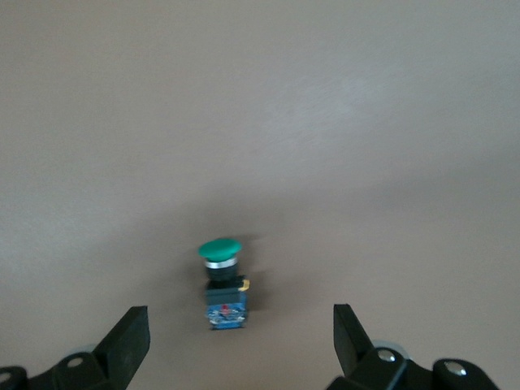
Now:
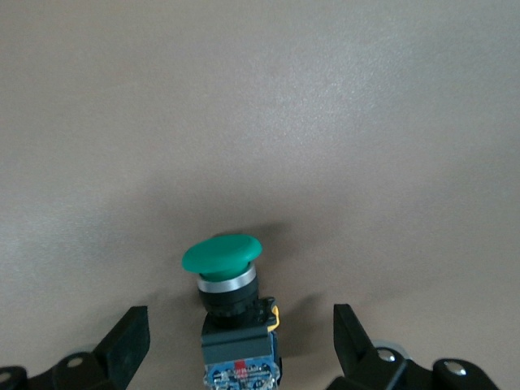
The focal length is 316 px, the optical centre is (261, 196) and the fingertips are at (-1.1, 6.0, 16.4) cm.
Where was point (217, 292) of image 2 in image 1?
[214, 268]
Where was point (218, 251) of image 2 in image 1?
[217, 246]
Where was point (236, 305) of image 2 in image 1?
[224, 274]
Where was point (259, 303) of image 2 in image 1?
[237, 275]
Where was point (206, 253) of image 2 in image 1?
[210, 247]
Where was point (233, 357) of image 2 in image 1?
[221, 303]
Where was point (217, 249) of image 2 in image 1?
[216, 245]
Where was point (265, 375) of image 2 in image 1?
[237, 312]
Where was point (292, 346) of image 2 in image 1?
[255, 303]
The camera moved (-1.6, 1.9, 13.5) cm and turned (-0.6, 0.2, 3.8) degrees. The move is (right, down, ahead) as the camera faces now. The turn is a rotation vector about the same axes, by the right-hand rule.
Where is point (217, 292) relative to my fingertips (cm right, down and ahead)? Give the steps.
Same point in image 1: (214, 268)
Lens distortion: small
Corrected for the turn = (214, 268) rotated by (0.6, -0.2, -3.8) degrees = (218, 268)
Parallax in y = 268 − 292 = -24 px
Pixels from centre = 268 − 196 = 72 px
Depth = (focal length × move down − pixels from centre × move ahead) / parallax = (316 × 1.9 − 72 × 13.5) / (-24) = (600.4 − 972) / (-24) = -371.6 / (-24) = 15.5 cm
Right of the camera = (x − centre x) × depth / focal length = (217 − 261) × 15.5 / 316 = -2.2 cm
Down from the camera = (y − centre y) × depth / focal length = (292 − 196) × 15.5 / 316 = 4.7 cm
From the fingertips = (right, down, depth) − fingertips = (-2.2, 4.7, 15.5) − (-1.1, 6.0, 16.4) = (-1.1, -1.3, -0.9) cm
Between the fingers? maybe
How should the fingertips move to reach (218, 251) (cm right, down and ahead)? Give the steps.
Same point in image 1: (217, 246)
Lens distortion: small
Corrected for the turn = (217, 246) rotated by (0.6, -0.2, -3.8) degrees = (219, 245)
Parallax in y = 245 − 251 = -6 px, too small to triangulate
Estimated depth ≈ 15.4 cm
Right of the camera = (x − centre x) × depth / focal length = (218 − 261) × 15.4 / 316 = -2.1 cm
Down from the camera = (y − centre y) × depth / focal length = (251 − 196) × 15.4 / 316 = 2.7 cm
From the fingertips = (right, down, depth) − fingertips = (-2.1, 2.7, 15.4) − (-1.1, 6.0, 16.4) = (-1.0, -3.3, -1.0) cm
Between the fingers? no
